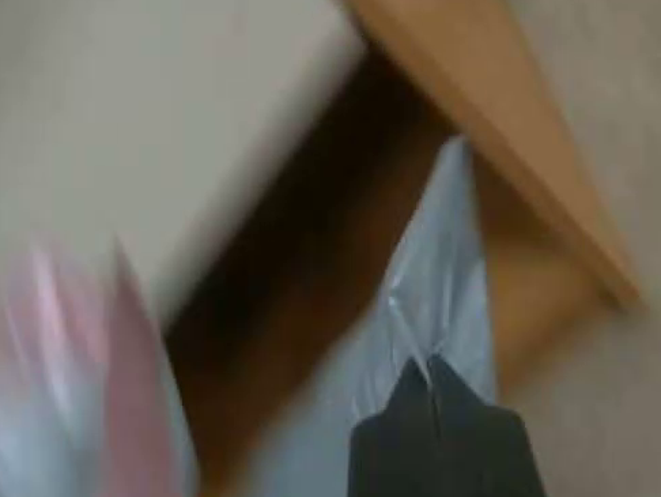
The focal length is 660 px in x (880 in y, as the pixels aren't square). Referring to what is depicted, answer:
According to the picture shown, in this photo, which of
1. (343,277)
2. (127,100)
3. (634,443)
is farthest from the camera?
(343,277)

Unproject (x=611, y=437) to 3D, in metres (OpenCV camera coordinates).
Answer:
(0.197, 0.099, 0.443)

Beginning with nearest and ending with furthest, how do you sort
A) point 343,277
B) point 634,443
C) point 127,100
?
point 127,100
point 634,443
point 343,277

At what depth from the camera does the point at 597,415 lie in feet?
1.494

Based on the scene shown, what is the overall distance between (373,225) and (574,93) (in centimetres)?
19.5

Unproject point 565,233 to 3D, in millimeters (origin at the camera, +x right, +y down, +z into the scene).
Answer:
(146, -7, 404)

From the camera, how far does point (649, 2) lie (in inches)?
21.24

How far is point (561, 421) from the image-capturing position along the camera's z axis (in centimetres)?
47.4

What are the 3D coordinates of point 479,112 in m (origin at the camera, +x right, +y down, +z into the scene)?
(0.078, -0.053, 0.345)

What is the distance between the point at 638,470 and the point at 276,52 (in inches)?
12.37

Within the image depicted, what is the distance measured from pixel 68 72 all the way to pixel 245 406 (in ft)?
1.324

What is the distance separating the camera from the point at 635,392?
0.442 meters

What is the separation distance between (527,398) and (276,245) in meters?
0.308

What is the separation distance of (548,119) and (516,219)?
6.8 cm

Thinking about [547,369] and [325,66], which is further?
[547,369]

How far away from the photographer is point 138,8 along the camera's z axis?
286 millimetres

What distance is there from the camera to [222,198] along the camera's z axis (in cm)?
34.5

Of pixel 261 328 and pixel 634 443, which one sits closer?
pixel 634 443

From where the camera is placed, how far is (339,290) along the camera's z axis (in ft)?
2.000

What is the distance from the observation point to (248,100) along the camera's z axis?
31.8 cm

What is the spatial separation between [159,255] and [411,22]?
0.156 meters

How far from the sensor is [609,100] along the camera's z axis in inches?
21.22
